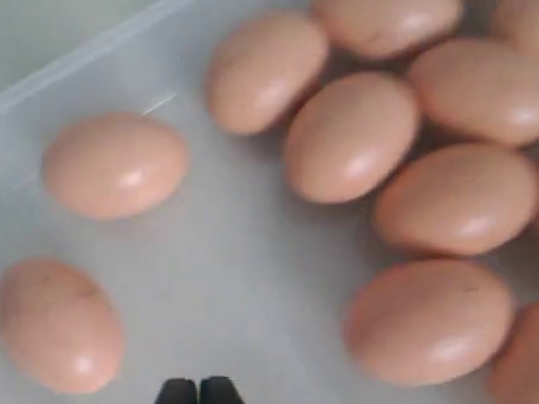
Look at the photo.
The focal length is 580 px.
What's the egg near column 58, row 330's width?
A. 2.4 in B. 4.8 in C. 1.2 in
A
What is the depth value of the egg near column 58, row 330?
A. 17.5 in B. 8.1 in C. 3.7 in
B
